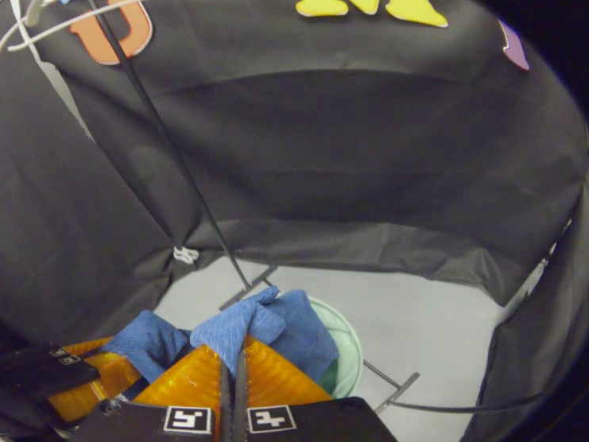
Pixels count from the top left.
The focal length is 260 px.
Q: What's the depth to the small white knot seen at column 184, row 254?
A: Depth: 1.192 m.
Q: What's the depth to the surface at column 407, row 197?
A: Depth: 0.763 m.
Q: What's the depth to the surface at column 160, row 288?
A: Depth: 1.025 m.
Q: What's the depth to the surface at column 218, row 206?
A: Depth: 0.809 m.
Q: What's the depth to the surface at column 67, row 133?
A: Depth: 0.534 m.
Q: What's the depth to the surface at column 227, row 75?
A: Depth: 0.476 m.
